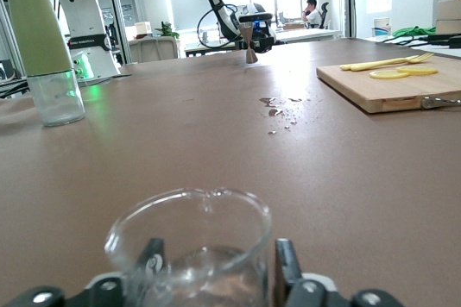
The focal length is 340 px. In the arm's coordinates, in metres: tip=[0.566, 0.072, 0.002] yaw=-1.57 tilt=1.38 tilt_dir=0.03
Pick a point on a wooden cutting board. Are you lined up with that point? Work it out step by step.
Wooden cutting board: pixel (460, 78)
Where the gripper would land if lowered straight down: (221, 257)
Error right in the picture ≈ 0.306 m
Error up in the picture ≈ 0.302 m
Picture right, in the arm's axes = (cos(yaw), sin(yaw)) = (cos(-1.57), sin(-1.57)) = (0.001, -1.000)
Picture up, in the arm's axes = (-sin(yaw), cos(yaw)) = (1.000, 0.001)
Move = error right * picture right + error up * picture up = 0.306 * (0.001, -1.000) + 0.302 * (1.000, 0.001) = (0.302, -0.306) m
New position = tip + move = (0.566, 0.072) + (0.302, -0.306) = (0.868, -0.234) m
Distance to move = sqrt(0.302^2 + (-0.306)^2) = 0.430 m
Lined up (within 0.02 m)? 0.430 >= 0.02, so no
